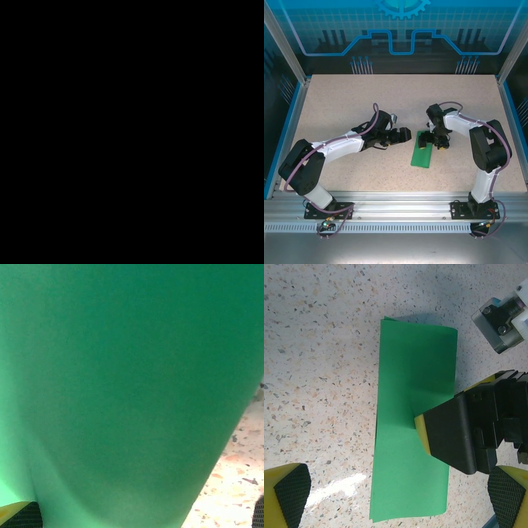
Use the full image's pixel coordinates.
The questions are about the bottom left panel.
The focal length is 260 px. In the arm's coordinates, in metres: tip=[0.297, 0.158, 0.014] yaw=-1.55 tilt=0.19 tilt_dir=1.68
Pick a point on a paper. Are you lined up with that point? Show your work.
Paper: pixel (129, 389)
Spot straight below the gripper: (147, 513)
Offset right in the picture ≈ -0.004 m
Offset up in the picture ≈ 0.047 m
Picture right, in the arm's axes = (cos(yaw), sin(yaw)) = (cos(-1.55), sin(-1.55)) = (0.021, -1.000)
Picture up, in the arm's axes = (-sin(yaw), cos(yaw)) = (1.000, 0.021)
Move = offset right × picture right + offset up × picture up = -0.004 × (0.021, -1.000) + 0.047 × (1.000, 0.021) = (0.047, 0.005) m
New position = tip + move = (0.297, 0.158) + (0.047, 0.005) = (0.344, 0.163) m
Distance to move = √(0.047² + 0.005²) = 0.047 m
Lined up (within 0.02 m)? 0.047 ≥ 0.02, so no
